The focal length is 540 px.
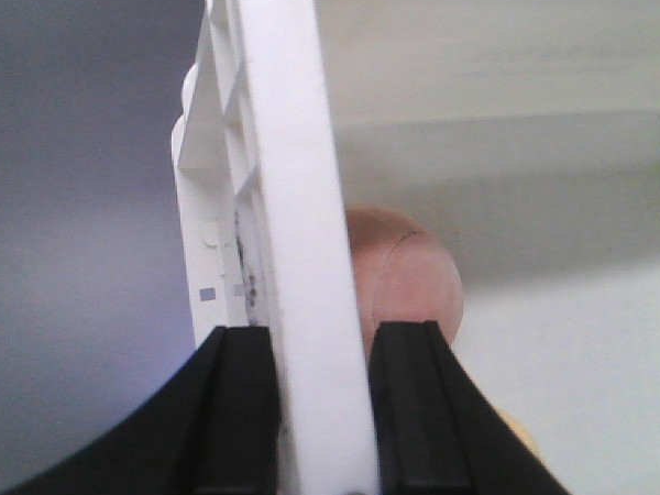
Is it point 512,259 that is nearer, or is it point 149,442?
point 149,442

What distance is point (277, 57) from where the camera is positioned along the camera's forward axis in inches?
3.75

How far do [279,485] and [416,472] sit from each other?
40 mm

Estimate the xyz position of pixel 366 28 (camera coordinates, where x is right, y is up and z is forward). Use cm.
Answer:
(1.5, 9.2, 22.3)

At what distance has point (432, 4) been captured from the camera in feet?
0.698

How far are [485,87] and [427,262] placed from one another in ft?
0.440

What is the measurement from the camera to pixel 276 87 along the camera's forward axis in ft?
0.311

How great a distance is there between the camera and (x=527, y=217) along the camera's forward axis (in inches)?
15.24

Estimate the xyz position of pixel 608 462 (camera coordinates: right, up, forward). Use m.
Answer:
(0.187, -0.144, 0.375)

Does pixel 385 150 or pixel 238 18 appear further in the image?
pixel 385 150

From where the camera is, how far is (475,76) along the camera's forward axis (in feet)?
1.030

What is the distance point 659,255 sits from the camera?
42.3 cm

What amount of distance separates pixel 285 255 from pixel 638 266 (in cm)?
40.2

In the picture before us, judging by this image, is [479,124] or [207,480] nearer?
[207,480]

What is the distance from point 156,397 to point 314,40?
66mm

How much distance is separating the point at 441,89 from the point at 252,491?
0.955 ft

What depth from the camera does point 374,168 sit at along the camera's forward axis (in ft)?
1.168

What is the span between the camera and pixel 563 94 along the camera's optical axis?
0.367 metres

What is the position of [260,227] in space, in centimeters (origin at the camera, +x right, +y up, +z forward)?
(-1.4, 0.4, 10.5)

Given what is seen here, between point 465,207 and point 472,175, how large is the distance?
24 millimetres

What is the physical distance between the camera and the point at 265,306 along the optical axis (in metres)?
0.104
